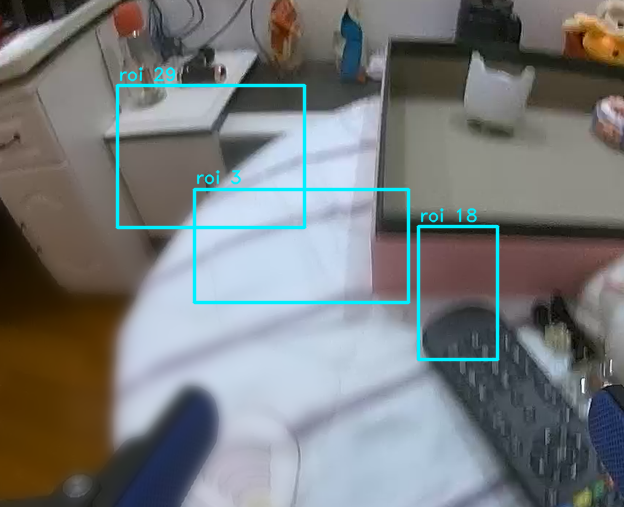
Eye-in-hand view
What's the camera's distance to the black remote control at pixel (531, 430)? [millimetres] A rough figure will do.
I'd say 170mm.
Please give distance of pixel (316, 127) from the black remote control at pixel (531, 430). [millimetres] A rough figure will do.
Around 291mm, point to point.
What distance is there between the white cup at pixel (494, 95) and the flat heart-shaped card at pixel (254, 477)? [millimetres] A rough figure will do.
Around 315mm, point to point.
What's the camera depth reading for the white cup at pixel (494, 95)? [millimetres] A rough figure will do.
The depth is 320mm.
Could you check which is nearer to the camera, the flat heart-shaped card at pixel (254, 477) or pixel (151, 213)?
The flat heart-shaped card at pixel (254, 477), I think.
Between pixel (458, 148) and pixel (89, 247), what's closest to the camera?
Pixel (458, 148) sits closer.
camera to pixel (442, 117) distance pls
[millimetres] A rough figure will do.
364mm from the camera.
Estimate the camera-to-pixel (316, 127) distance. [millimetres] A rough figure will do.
Maybe 374mm.
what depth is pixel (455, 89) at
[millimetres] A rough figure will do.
377mm from the camera.
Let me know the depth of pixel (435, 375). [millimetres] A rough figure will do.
Around 214mm.
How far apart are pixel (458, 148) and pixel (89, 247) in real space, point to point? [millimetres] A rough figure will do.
~1017mm
